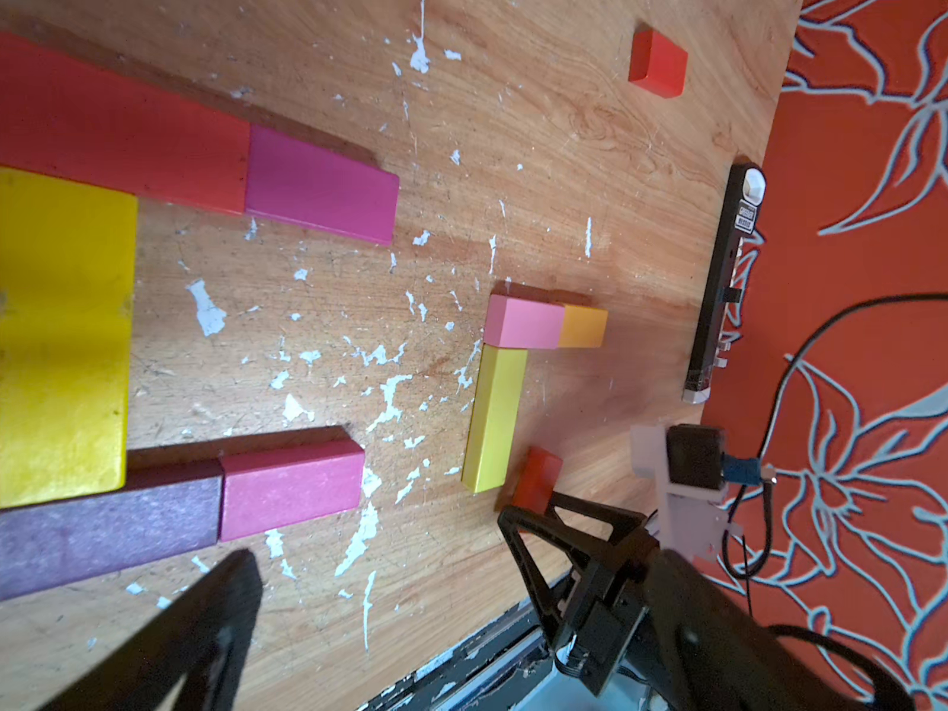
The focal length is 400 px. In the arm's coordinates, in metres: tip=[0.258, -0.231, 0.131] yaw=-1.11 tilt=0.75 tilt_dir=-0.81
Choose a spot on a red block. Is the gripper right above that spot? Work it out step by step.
Red block: pixel (76, 122)
Going straight down, the gripper lands at: (283, 413)
Error right in the image: about -0.049 m
Error up in the image: about 0.100 m
Image right, in the arm's axes = (cos(yaw), sin(yaw)) = (cos(-1.11), sin(-1.11)) = (0.445, -0.896)
Image up, in the arm's axes = (-sin(yaw), cos(yaw)) = (0.896, 0.445)
Move = error right * image right + error up * image up = -0.049 * (0.445, -0.896) + 0.100 * (0.896, 0.445) = (0.068, 0.088) m
Goal = tip + move = (0.258, -0.231) + (0.068, 0.088) = (0.326, -0.143) m
Distance to move = sqrt(0.068^2 + 0.088^2) = 0.111 m
Lined up (within 0.02 m)? 0.111 >= 0.02, so no
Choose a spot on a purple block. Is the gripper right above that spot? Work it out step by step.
Purple block: pixel (64, 541)
Going straight down, the gripper lands at: (283, 413)
Error right in the image: about -0.073 m
Error up in the image: about -0.014 m
Image right, in the arm's axes = (cos(yaw), sin(yaw)) = (cos(-1.11), sin(-1.11)) = (0.445, -0.896)
Image up, in the arm's axes = (-sin(yaw), cos(yaw)) = (0.896, 0.445)
Move = error right * image right + error up * image up = -0.073 * (0.445, -0.896) + (-0.014) * (0.896, 0.445) = (-0.045, 0.059) m
Goal = tip + move = (0.258, -0.231) + (-0.045, 0.059) = (0.213, -0.172) m
Distance to move = sqrt((-0.045)^2 + 0.059^2) = 0.074 m
Lined up (within 0.02 m)? 0.074 >= 0.02, so no
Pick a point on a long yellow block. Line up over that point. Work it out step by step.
Long yellow block: pixel (64, 228)
Going straight down, the gripper lands at: (283, 413)
Error right in the image: about -0.056 m
Error up in the image: about 0.074 m
Image right, in the arm's axes = (cos(yaw), sin(yaw)) = (cos(-1.11), sin(-1.11)) = (0.445, -0.896)
Image up, in the arm's axes = (-sin(yaw), cos(yaw)) = (0.896, 0.445)
Move = error right * image right + error up * image up = -0.056 * (0.445, -0.896) + 0.074 * (0.896, 0.445) = (0.041, 0.083) m
Goal = tip + move = (0.258, -0.231) + (0.041, 0.083) = (0.299, -0.148) m
Distance to move = sqrt(0.041^2 + 0.083^2) = 0.093 m
Lined up already (within 0.02 m)? 0.093 >= 0.02, so no
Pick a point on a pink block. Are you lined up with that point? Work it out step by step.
Pink block: pixel (285, 487)
Going straight down, the gripper lands at: (283, 413)
Error right in the image: about -0.007 m
Error up in the image: about -0.025 m
Image right, in the arm's axes = (cos(yaw), sin(yaw)) = (cos(-1.11), sin(-1.11)) = (0.445, -0.896)
Image up, in the arm's axes = (-sin(yaw), cos(yaw)) = (0.896, 0.445)
Move = error right * image right + error up * image up = -0.007 * (0.445, -0.896) + (-0.025) * (0.896, 0.445) = (-0.026, -0.005) m
Goal = tip + move = (0.258, -0.231) + (-0.026, -0.005) = (0.232, -0.236) m
Distance to move = sqrt((-0.026)^2 + (-0.005)^2) = 0.026 m
Lined up (within 0.02 m)? 0.026 >= 0.02, so no
